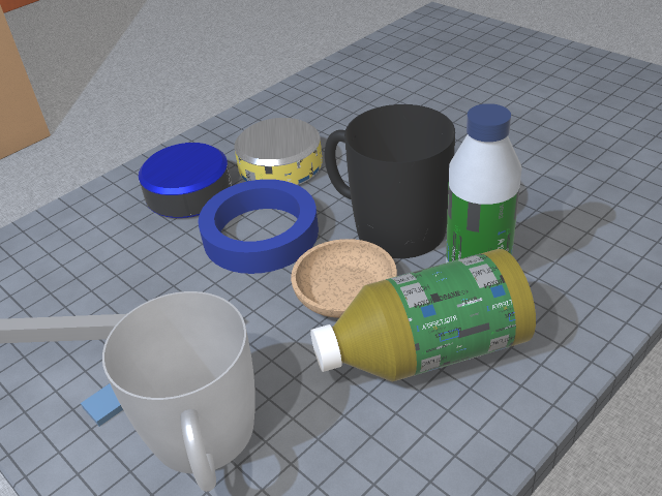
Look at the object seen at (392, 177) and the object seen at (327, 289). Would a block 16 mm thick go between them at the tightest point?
No.
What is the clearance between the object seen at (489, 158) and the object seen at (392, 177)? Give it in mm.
Around 11 mm.
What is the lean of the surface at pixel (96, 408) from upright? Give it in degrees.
Around 90 deg.
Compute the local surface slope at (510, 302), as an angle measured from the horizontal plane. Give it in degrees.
Around 48 deg.
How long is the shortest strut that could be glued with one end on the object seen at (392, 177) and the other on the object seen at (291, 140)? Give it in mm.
Around 48 mm.
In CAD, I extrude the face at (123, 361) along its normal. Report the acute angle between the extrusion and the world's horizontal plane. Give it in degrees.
Around 3 deg.
